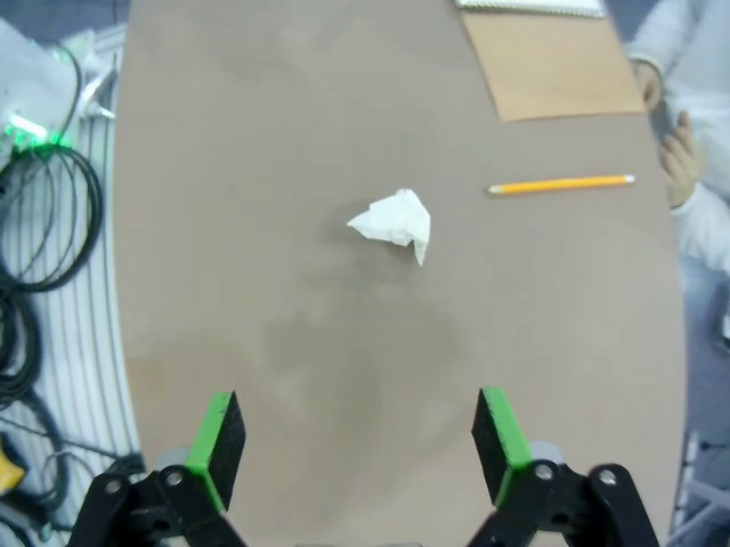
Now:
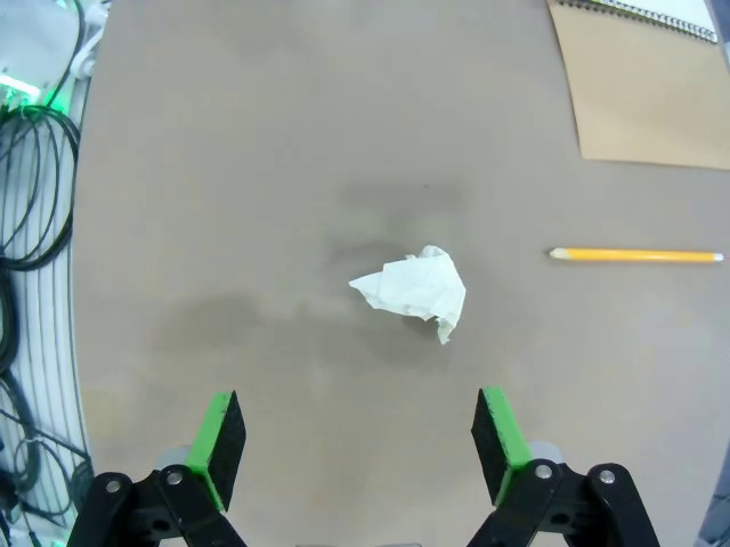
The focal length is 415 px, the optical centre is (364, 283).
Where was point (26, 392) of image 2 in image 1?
[51, 406]
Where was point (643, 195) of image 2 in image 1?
[554, 141]
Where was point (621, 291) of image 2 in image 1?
[550, 212]
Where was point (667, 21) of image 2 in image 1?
[557, 10]
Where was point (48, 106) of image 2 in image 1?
[57, 144]
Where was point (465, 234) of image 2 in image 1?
[423, 184]
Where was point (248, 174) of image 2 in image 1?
[258, 163]
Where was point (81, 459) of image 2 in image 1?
[112, 461]
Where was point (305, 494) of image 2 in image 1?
[331, 410]
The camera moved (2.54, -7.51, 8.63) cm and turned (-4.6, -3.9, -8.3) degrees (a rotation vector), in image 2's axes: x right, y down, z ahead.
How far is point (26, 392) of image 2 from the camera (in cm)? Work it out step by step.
In image 1: (51, 406)
Lens distortion: too large to triangulate
Depth ≈ 42.7 cm
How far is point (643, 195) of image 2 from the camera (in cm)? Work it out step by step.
In image 1: (554, 141)
Lens distortion: too large to triangulate
Depth ≈ 26.0 cm
